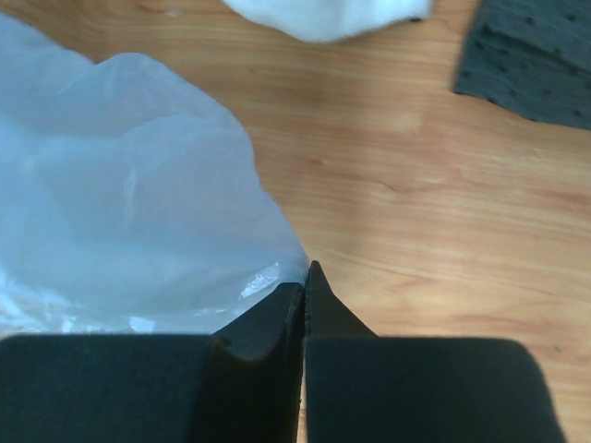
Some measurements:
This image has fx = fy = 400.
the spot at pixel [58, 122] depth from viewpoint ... 20.5 centimeters.
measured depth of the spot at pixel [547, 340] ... 26.5 centimeters.
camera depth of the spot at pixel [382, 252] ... 27.9 centimeters.
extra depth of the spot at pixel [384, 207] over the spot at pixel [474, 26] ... 4.8 centimeters.
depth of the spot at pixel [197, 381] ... 3.3 centimeters.
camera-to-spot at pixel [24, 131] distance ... 20.5 centimeters.
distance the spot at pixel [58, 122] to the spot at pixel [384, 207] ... 19.7 centimeters.
